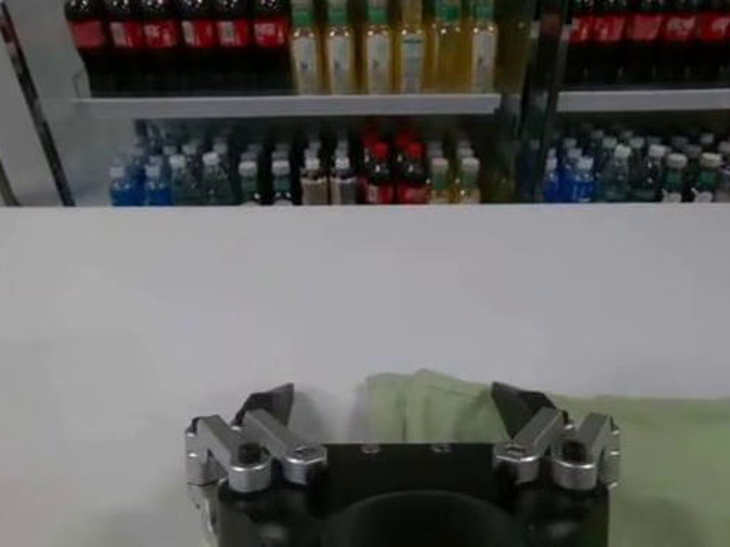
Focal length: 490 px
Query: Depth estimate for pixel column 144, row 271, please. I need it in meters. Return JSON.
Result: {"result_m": 0.322}
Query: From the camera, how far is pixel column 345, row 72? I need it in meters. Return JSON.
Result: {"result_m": 0.988}
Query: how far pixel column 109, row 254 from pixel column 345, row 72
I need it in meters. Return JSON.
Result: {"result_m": 0.772}
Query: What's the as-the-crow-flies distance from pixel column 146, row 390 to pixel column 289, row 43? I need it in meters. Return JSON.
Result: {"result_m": 0.890}
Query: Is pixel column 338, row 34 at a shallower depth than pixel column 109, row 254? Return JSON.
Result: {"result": false}
